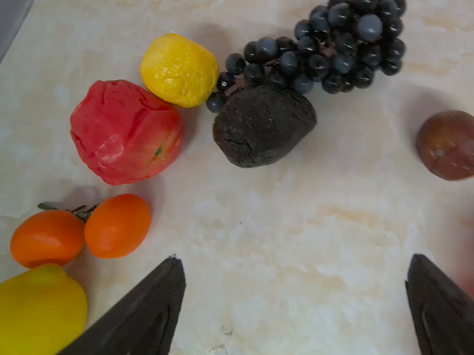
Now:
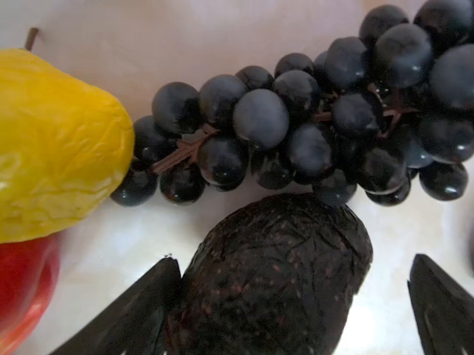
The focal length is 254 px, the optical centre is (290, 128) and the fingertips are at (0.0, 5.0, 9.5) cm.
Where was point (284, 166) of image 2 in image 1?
[280, 74]
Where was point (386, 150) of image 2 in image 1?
[320, 56]
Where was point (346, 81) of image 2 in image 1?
[301, 34]
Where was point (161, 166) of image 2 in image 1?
[228, 91]
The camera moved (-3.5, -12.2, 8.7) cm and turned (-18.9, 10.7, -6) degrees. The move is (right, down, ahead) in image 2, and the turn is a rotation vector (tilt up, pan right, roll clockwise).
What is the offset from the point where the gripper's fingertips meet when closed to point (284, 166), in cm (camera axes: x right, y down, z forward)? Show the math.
In image 1: (280, 74)
Lens distortion: small
With the camera's turn undone = (280, 74) rotated by (18.9, -10.7, 6) degrees = (238, -31)
Disparity in y = -31 - 166 = -197 px
Pixels from centre = -31 - 128 = -159 px
Depth = (focal length × move down - pixels from centre × move ahead) / disparity = (254 × (-12.2) - (-159) × 8.7) / (-197) = (-3098.8 - (-1383.3)) / (-197) = -1715.5 / (-197) = 8.7 cm
Right of the camera = (x - centre x) × depth / focal length = (284 - 290) × 8.7 / 254 = -0.2 cm
Down from the camera = (y - centre y) × depth / focal length = (166 - 128) × 8.7 / 254 = 1.3 cm
Offset = (right, down, depth) - fingertips = (-0.2, 1.3, 8.7) - (0.0, 5.0, 9.5) = (-0.2, -3.7, -0.8) cm
Would closing now pinch that exact spot? no
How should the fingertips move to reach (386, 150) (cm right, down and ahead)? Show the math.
In image 1: (320, 56)
Lens distortion: small
With the camera's turn undone = (320, 56) rotated by (18.9, -10.7, 6) degrees = (286, -45)
Disparity in y = -45 - 150 = -195 px
Pixels from centre = -45 - 128 = -173 px
Depth = (focal length × move down - pixels from centre × move ahead) / disparity = (254 × (-12.2) - (-173) × 8.7) / (-195) = (-3098.8 - (-1505.1)) / (-195) = -1593.7 / (-195) = 8.2 cm
Right of the camera = (x - centre x) × depth / focal length = (386 - 290) × 8.2 / 254 = 3.1 cm
Down from the camera = (y - centre y) × depth / focal length = (150 - 128) × 8.2 / 254 = 0.7 cm
Offset = (right, down, depth) - fingertips = (3.1, 0.7, 8.2) - (0.0, 5.0, 9.5) = (3.1, -4.3, -1.3) cm
Would closing now pinch that exact spot? no
